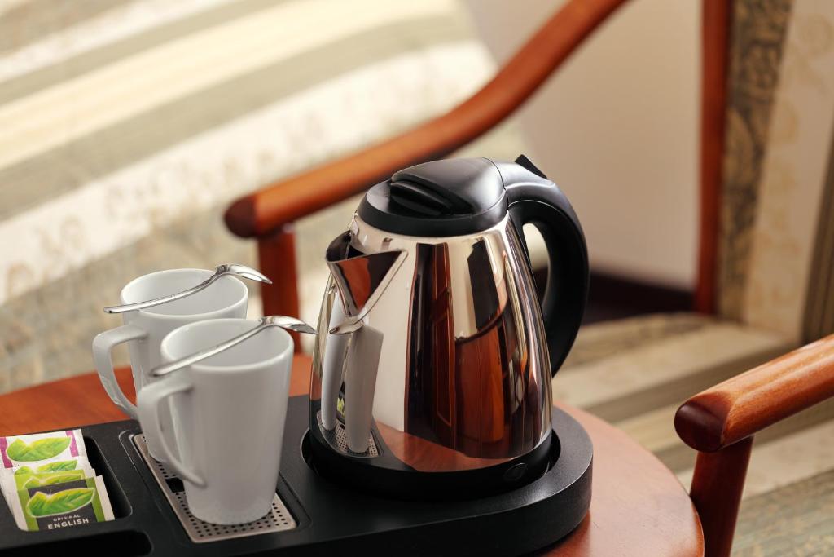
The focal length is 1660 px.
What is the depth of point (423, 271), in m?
0.999
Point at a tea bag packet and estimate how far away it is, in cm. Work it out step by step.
Pixel: (61, 505)
Endpoints: (11, 510), (109, 499)
Size in the image = sqrt((109 - 11)^2 + (510 - 499)^2) = 99 px
Real size ≈ 6.1 cm
Depth = focal length * real size / size in the image = 1660 * 6.1 / 99 = 102.3 cm
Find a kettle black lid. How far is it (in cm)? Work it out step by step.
Pixel: (437, 199)
Endpoints: (357, 210), (504, 190)
Size in the image = sqrt((504 - 357)^2 + (210 - 190)^2) = 148 px
Real size ≈ 9.0 cm
Depth = focal length * real size / size in the image = 1660 * 9.0 / 148 = 100.9 cm
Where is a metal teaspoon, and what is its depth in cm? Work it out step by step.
Pixel: (198, 288)
Endpoints: (104, 311), (257, 271)
Size in the image = sqrt((257 - 104)^2 + (311 - 271)^2) = 158 px
Real size ≈ 10.1 cm
Depth = focal length * real size / size in the image = 1660 * 10.1 / 158 = 106.1 cm
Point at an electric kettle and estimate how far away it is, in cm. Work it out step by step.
Pixel: (445, 333)
Endpoints: (397, 496), (497, 163)
Size in the image = sqrt((497 - 397)^2 + (496 - 163)^2) = 348 px
Real size ≈ 21.4 cm
Depth = focal length * real size / size in the image = 1660 * 21.4 / 348 = 102.1 cm
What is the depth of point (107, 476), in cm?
106.8
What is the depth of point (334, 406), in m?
1.041
